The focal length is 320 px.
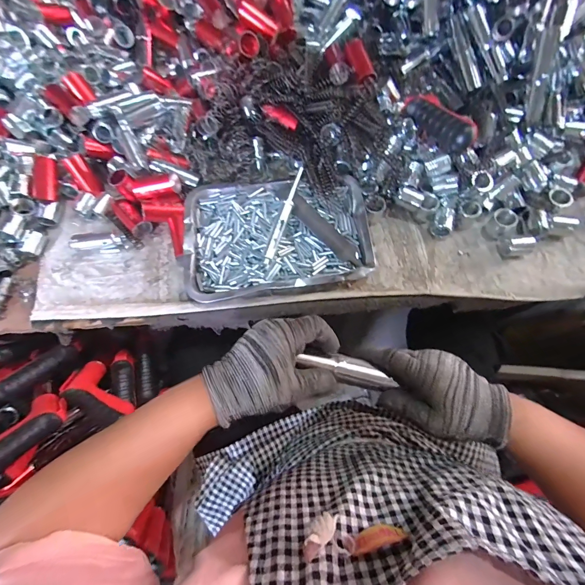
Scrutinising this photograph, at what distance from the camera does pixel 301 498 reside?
26.3 centimetres

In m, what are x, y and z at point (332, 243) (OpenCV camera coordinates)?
(0.055, -0.068, 0.441)

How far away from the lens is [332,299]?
1.442ft

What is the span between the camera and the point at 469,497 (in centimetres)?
22.9

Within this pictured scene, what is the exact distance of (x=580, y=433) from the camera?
0.958ft

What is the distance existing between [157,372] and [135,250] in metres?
0.220

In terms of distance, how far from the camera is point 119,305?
0.448 m

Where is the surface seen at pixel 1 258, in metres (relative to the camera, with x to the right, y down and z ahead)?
(-0.430, -0.051, 0.470)

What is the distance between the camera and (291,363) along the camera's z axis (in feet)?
0.936

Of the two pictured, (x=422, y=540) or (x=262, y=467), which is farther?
(x=262, y=467)

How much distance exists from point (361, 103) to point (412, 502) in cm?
47.6

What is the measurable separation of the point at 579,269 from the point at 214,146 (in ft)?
1.833

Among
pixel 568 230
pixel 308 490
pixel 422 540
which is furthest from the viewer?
pixel 568 230

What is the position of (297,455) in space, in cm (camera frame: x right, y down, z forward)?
(0.7, 21.8, 42.4)

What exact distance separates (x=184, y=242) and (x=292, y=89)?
26.8cm

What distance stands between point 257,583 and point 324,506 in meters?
0.074

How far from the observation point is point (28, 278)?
0.472 m

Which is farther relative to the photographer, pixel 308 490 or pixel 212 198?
pixel 212 198

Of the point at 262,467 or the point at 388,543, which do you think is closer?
the point at 388,543

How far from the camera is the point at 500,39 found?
494mm

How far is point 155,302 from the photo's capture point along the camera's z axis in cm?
45.1

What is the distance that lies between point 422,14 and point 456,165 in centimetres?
26.4

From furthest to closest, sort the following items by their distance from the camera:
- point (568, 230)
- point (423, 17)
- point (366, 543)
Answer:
point (423, 17), point (568, 230), point (366, 543)
